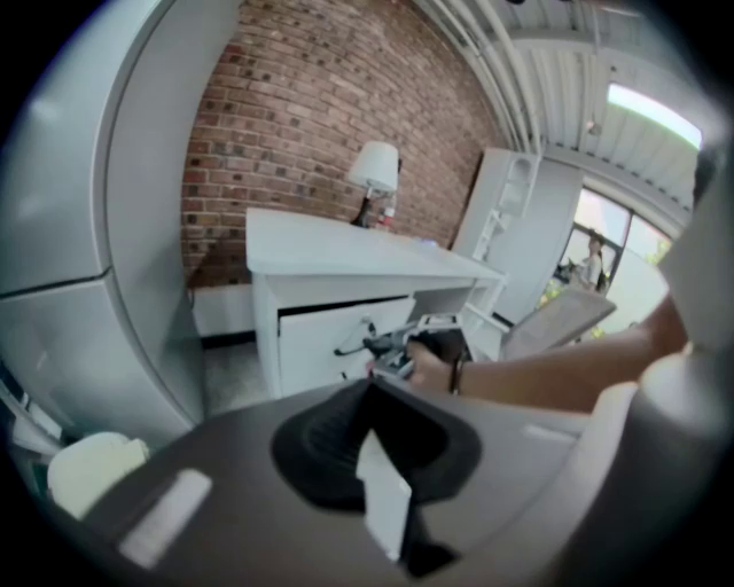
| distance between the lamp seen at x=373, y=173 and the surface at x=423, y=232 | 0.921 m |
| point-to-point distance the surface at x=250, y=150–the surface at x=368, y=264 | 0.766 m |
